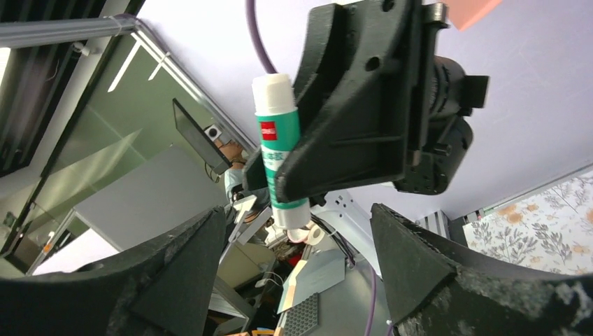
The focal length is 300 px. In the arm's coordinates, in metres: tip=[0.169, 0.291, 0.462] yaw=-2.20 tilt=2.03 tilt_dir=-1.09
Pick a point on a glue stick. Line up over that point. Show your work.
Glue stick: at (279, 160)
Going straight down, the gripper lands at: (297, 208)
Gap right in the picture ≈ 0.010 m, after correcting for the viewing angle (in raw pixels, the point is left of the landing spot)
Gap up in the picture ≈ -0.002 m
Picture right, in the arm's axes = (cos(yaw), sin(yaw)) = (cos(-2.20), sin(-2.20)) = (-0.589, -0.808)
Picture up, in the arm's axes = (-sin(yaw), cos(yaw)) = (0.808, -0.589)
Move = gap right × picture right + gap up × picture up = 0.010 × (-0.589, -0.808) + (-0.002) × (0.808, -0.589) = (-0.008, -0.007) m
New position = tip + move = (0.169, 0.291) + (-0.008, -0.007) = (0.161, 0.284) m
Distance to move = √((-0.008)² + (-0.007)²) = 0.011 m
Lined up already (within 0.02 m)? 0.011 < 0.02, so yes
